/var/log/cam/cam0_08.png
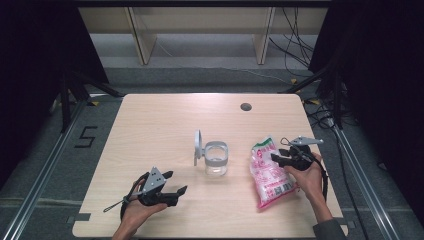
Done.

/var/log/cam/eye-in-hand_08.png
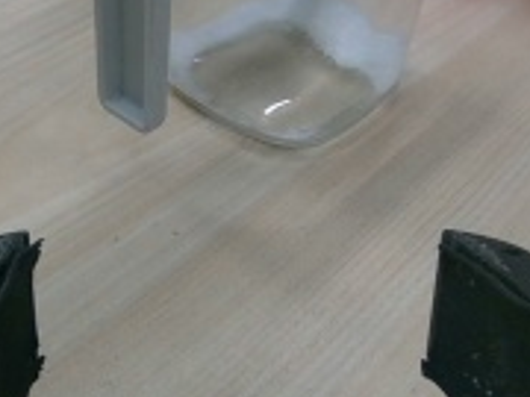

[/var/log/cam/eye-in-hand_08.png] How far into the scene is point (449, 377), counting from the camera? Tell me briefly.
Point (449, 377) has a depth from the camera of 9.9 cm.

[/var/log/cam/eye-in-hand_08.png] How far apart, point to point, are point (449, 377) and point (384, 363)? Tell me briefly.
The straight-line distance between point (449, 377) and point (384, 363) is 6.0 cm.

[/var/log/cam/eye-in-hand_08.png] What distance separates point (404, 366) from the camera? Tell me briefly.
Point (404, 366) appears at a camera distance of 15.7 cm.

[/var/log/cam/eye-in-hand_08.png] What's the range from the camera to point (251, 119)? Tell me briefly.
Point (251, 119) sits 21.5 cm from the camera.

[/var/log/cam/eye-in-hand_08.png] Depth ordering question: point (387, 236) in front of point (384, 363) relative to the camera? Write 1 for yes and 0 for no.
0

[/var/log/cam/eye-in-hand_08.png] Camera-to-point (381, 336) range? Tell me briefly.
The camera sees point (381, 336) at a depth of 16.2 cm.

